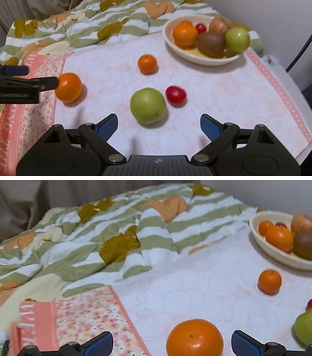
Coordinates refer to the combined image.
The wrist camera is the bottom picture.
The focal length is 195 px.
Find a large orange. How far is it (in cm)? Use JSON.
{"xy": [195, 346], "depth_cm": 18.0}
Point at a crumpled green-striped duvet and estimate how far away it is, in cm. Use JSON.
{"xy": [81, 237], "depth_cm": 76.6}
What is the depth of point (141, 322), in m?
0.253
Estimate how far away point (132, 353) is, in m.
0.222
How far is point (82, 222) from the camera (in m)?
0.879
